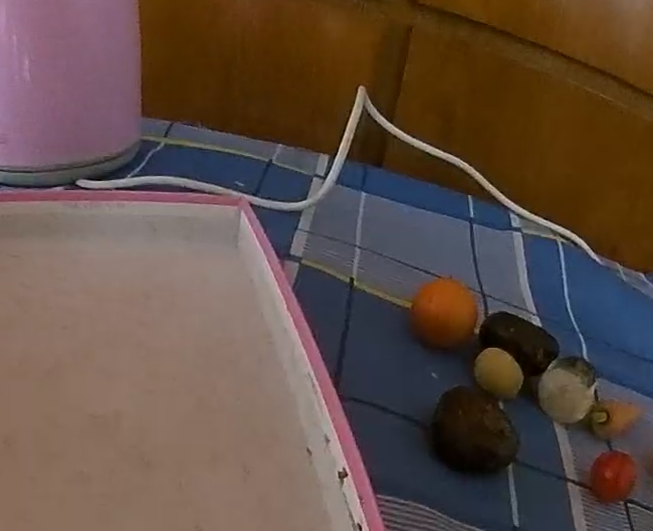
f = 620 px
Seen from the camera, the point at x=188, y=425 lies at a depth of 9.5 inches.
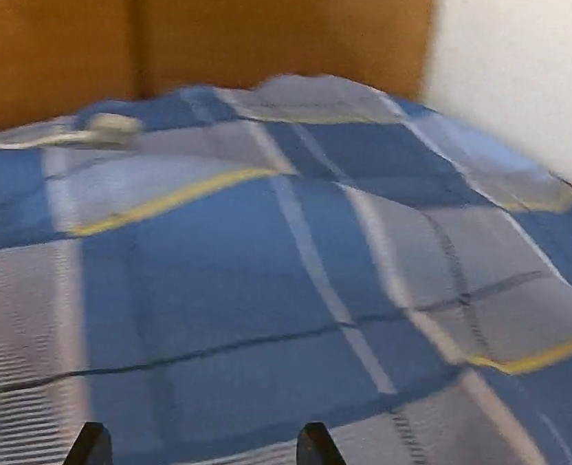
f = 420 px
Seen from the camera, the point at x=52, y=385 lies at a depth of 6.0 inches.
